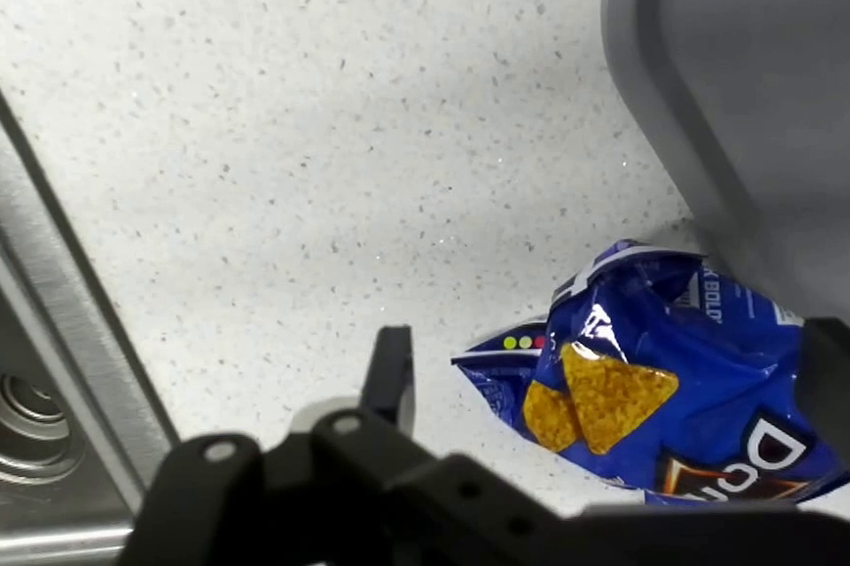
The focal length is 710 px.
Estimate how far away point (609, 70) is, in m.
0.256
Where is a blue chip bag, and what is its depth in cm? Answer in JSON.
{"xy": [641, 382], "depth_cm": 25.5}
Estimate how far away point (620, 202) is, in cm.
28.0
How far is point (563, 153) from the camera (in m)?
0.272
